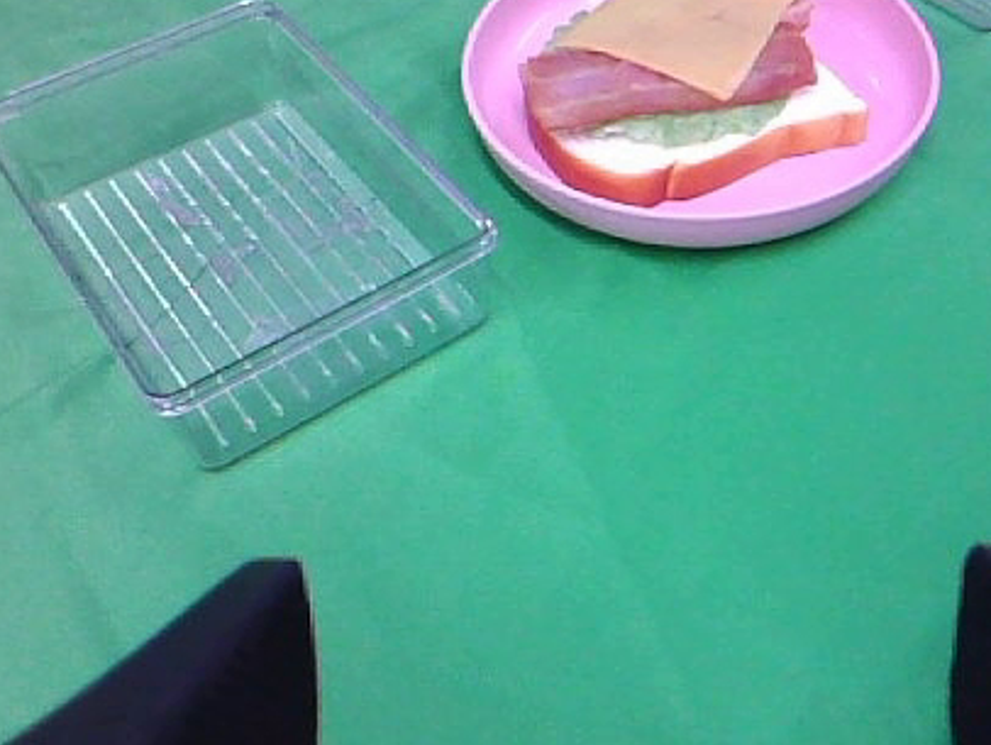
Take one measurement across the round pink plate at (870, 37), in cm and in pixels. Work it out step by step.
Actual size ≈ 20.6 cm
Edges: (464, 84), (938, 84)
Apparent size = 938 - 464 = 474 px
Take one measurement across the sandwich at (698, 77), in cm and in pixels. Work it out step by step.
Actual size ≈ 12.9 cm
Edges: (534, 133), (807, 41)
Apparent size = sqrt((807 - 534)^2 + (133 - 41)^2) = 288 px
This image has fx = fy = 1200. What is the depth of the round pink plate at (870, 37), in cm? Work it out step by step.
Depth = focal length * actual size / apparent size = 1200 * 20.6 / 474 = 52.2 cm
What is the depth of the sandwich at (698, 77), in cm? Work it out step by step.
Depth = focal length * actual size / apparent size = 1200 * 12.9 / 288 = 53.8 cm
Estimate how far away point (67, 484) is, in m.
0.426
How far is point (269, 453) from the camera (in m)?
0.435
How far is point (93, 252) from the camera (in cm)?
49.9
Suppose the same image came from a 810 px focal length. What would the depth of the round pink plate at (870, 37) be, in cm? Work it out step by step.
Depth = focal length * actual size / apparent size = 810 * 20.6 / 474 = 35.2 cm
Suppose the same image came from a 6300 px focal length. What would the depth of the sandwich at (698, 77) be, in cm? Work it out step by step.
Depth = focal length * actual size / apparent size = 6300 * 12.9 / 288 = 282.2 cm
